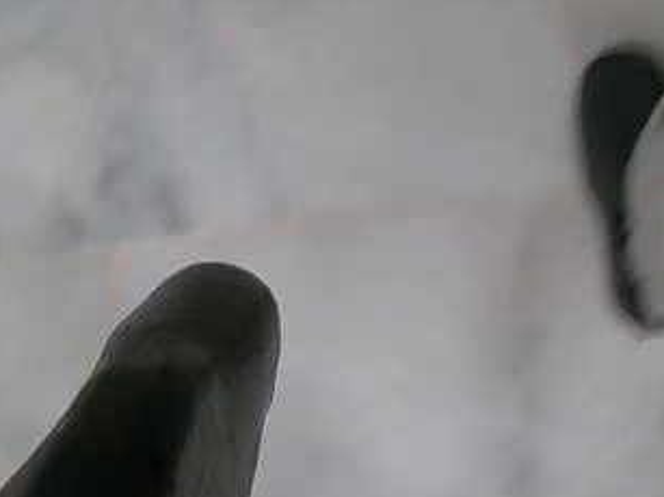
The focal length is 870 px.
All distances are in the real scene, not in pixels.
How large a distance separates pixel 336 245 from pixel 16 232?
0.236 m

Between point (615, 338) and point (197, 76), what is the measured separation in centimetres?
34.3

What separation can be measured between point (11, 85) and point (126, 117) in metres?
0.086

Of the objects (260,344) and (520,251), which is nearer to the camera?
(260,344)

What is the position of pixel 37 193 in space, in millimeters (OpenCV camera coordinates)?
(-209, -39, 655)

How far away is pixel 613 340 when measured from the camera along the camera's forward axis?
1.937ft

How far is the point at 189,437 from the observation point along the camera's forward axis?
0.069 m

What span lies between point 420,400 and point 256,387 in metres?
0.546

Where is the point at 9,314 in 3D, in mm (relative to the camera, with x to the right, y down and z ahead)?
(-236, 50, 675)

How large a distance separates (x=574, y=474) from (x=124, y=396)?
593 millimetres

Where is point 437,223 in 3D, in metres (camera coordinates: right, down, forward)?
(0.074, -0.017, 0.597)

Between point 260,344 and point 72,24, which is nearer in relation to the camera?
point 260,344

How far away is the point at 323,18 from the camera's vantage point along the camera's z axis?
23.24 inches

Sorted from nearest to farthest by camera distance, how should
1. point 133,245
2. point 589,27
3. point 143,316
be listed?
point 143,316, point 589,27, point 133,245

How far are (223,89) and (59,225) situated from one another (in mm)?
159

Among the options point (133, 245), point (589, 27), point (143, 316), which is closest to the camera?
point (143, 316)

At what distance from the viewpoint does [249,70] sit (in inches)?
23.88

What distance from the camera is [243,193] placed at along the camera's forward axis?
623 mm

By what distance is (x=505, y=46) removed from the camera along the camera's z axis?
56.8 cm

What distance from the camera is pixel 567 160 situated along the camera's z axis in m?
0.575

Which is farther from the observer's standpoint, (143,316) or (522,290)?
(522,290)

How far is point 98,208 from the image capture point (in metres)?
0.647

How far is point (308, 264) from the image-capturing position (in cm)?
62.2
